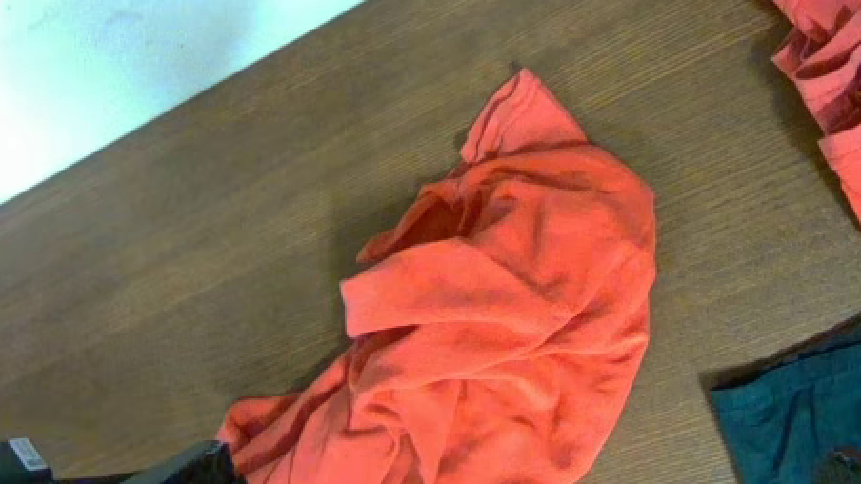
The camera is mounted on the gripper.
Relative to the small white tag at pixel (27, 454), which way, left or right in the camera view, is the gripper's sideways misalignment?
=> right
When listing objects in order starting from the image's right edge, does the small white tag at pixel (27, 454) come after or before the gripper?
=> after
